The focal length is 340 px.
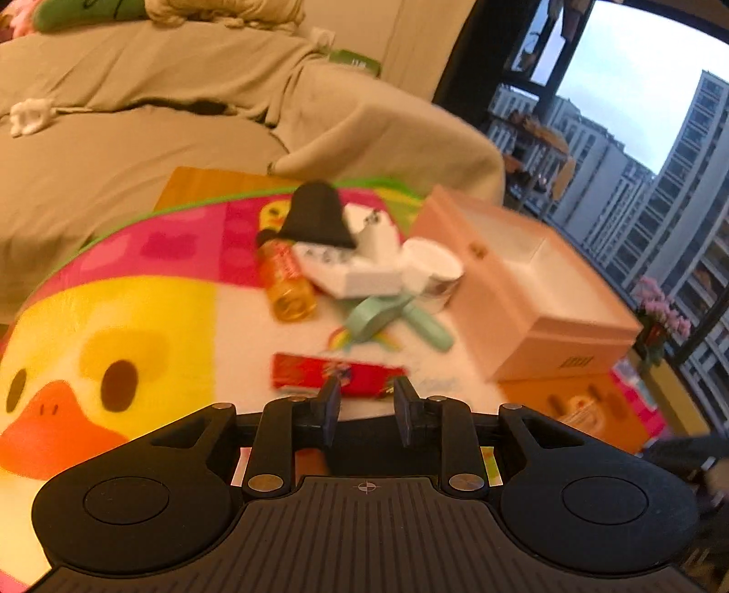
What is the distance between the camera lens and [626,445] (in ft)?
0.754

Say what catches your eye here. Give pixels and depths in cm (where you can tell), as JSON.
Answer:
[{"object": "beige covered sofa", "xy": [136, 114], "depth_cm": 60.6}, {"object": "white jar", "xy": [433, 268], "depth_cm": 25.3}, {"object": "colourful play mat", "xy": [114, 329], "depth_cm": 15.7}, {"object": "orange bottle", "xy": [286, 283], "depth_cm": 20.3}, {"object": "pink box", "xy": [537, 292]}, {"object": "red packet", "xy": [339, 369]}]

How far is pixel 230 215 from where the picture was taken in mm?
282

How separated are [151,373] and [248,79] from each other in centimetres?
89.6

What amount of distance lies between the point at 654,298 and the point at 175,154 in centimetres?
196.8

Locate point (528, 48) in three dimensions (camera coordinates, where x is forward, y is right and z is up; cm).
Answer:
(199.8, 134.7, 209.0)

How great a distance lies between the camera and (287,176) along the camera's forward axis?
0.403 m

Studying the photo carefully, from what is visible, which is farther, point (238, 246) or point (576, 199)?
point (576, 199)

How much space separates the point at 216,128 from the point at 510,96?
2790 mm

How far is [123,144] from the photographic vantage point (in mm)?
478

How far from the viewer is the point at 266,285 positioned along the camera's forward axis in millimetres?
211

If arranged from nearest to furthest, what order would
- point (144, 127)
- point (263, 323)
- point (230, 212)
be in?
point (263, 323) < point (230, 212) < point (144, 127)

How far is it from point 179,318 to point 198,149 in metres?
0.511

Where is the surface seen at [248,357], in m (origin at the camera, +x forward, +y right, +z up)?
(0.180, -0.065, -0.031)

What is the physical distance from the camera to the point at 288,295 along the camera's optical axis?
0.200 metres

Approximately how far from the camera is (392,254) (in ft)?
0.844

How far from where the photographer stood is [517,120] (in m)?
1.964

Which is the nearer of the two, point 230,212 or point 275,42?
point 230,212
